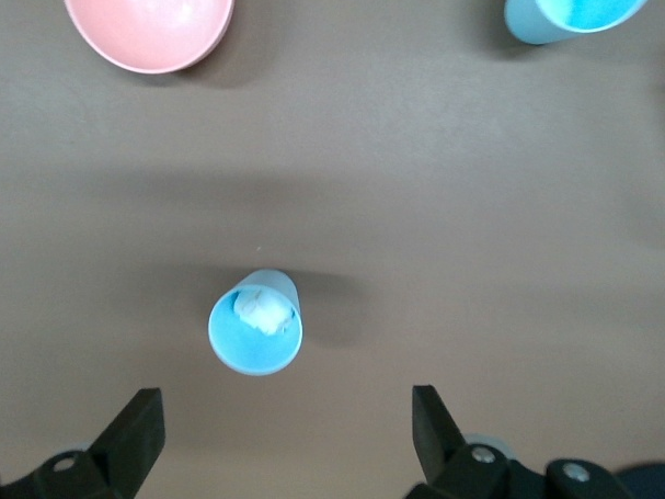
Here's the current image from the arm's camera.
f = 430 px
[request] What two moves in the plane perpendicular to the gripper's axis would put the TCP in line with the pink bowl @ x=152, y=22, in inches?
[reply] You'd move 5.1 inches left and 8.7 inches up.
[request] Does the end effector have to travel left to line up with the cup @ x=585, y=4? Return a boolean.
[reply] false
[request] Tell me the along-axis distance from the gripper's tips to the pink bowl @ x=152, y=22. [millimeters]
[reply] 230 millimeters in the pointing direction.
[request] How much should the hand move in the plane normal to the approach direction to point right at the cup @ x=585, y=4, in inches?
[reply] It's 8.7 inches right and 8.6 inches up.
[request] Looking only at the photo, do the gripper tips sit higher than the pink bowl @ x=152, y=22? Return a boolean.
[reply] False.
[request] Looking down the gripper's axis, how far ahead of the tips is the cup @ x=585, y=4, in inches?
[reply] It's 7.3 inches.
